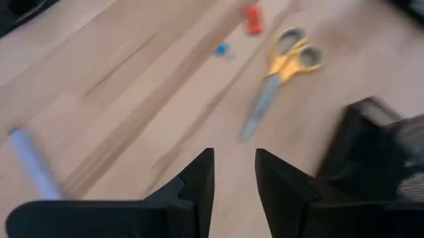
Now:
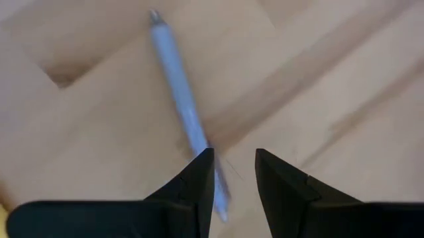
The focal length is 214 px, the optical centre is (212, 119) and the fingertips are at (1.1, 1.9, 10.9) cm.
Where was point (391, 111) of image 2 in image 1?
[200, 140]
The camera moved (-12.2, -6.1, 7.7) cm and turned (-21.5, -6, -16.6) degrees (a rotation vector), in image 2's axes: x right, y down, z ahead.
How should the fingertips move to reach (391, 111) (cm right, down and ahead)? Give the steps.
Same point in image 1: (200, 140)
Lens distortion: small
Corrected for the turn = (200, 140) rotated by (21.5, 6, 16.6) degrees = (229, 58)
Shift in x = 229 − 391 = -162 px
Pixels from centre = 229 − 212 = 17 px
Depth = (focal length × move right − pixels from centre × move ahead) / shift = (214 × (-12.2) − 17 × 7.7) / (-162) = (-2610.8 − 130.9) / (-162) = -2741.7 / (-162) = 16.9 cm
Right of the camera ≈ 14.3 cm
Down from the camera ≈ -0.7 cm
From the fingertips = (right, down, depth) − fingertips = (14.3, -0.7, 16.9) − (1.1, 1.9, 10.9) = (13.2, -2.6, 6.0) cm
Would the fingertips close on that exact spot? no
